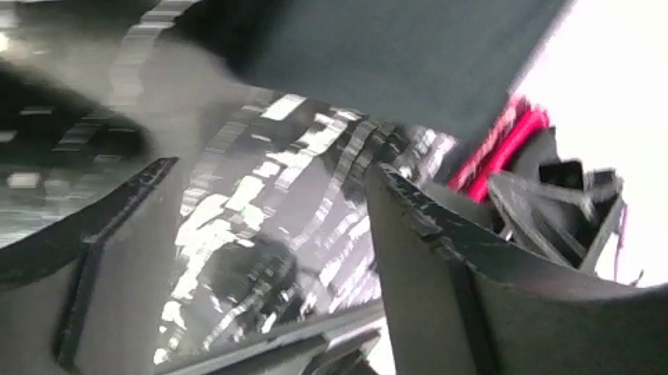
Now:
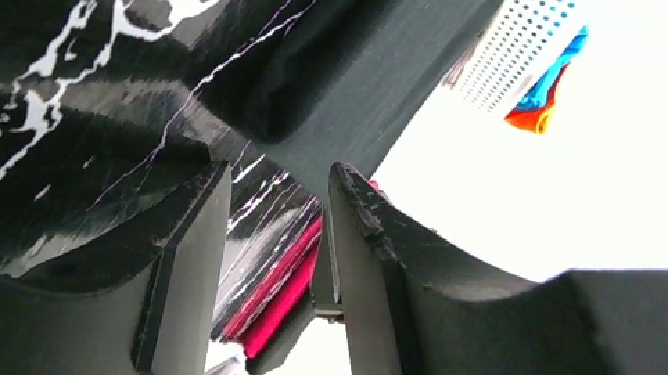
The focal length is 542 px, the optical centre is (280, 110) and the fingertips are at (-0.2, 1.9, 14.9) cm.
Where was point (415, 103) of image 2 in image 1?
[553, 4]
